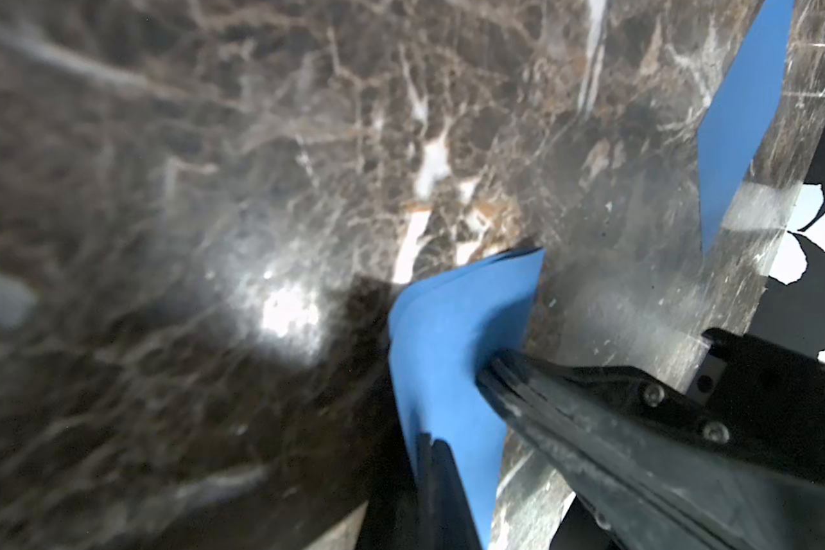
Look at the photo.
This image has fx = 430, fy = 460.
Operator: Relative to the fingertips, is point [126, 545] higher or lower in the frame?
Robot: Lower.
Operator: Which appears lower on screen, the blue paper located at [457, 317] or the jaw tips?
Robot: The jaw tips.
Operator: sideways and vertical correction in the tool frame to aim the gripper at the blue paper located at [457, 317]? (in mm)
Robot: Right 7 mm; up 27 mm.
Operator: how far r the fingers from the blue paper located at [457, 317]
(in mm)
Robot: 30 mm.
